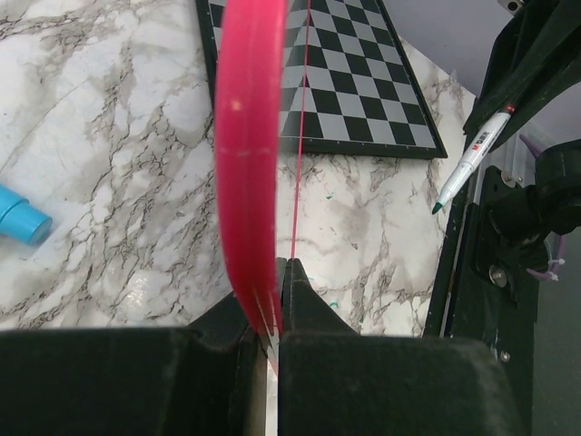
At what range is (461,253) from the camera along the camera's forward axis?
1.476ft

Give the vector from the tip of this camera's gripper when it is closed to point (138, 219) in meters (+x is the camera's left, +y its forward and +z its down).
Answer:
(0.125, 0.152, -0.021)

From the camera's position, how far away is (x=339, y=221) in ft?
1.278

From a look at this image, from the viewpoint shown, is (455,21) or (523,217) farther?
(455,21)

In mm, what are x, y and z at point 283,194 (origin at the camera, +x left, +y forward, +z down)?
(10, 373, -29)

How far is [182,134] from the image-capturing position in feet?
1.151

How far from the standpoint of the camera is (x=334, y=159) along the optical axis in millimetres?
423

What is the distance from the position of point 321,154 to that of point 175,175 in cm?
17.0

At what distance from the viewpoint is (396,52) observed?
0.537 meters

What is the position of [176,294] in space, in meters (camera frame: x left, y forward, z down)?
(0.095, 0.291, 0.059)

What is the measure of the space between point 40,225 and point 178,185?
4.47 inches

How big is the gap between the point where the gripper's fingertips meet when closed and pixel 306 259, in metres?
0.207

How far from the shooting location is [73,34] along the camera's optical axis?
345mm

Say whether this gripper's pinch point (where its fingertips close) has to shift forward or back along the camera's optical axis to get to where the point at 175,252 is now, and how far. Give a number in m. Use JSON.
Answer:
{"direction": "forward", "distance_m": 0.154}

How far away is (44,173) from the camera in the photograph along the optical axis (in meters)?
0.285

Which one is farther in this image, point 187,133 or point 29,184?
point 187,133

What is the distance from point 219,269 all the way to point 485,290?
0.331m

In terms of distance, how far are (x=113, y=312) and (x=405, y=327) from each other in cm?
27.7

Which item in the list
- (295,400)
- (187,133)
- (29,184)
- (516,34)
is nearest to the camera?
(295,400)

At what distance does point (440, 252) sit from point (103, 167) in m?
0.380

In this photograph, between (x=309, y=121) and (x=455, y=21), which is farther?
(x=455, y=21)

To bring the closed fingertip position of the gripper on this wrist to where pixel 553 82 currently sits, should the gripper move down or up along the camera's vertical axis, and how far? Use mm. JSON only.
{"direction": "up", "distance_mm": 95}

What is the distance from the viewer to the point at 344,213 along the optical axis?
0.396 meters

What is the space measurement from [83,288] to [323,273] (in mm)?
209

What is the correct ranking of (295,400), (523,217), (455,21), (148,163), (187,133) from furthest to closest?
(455,21), (523,217), (187,133), (148,163), (295,400)

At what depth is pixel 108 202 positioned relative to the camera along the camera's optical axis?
0.297 meters

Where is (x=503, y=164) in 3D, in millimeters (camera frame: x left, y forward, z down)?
(-339, 568, -93)
